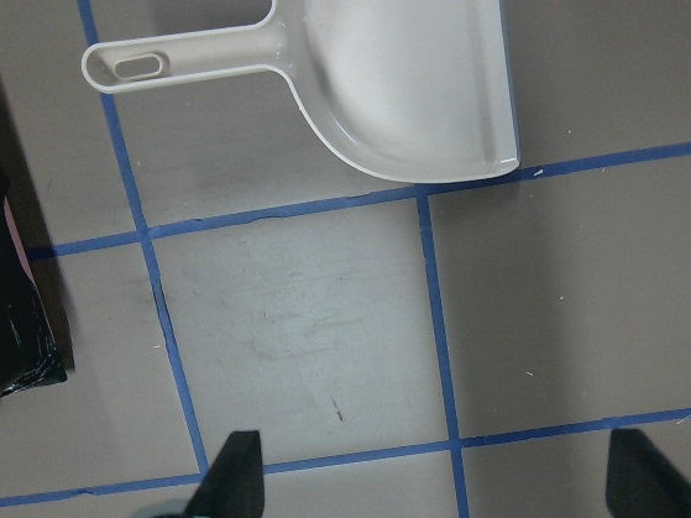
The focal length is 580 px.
Input: Estimate the straight-line distance from the gripper tips to the dustpan handle at x=116, y=67. Answer in m.
Output: Looks like 0.343 m.
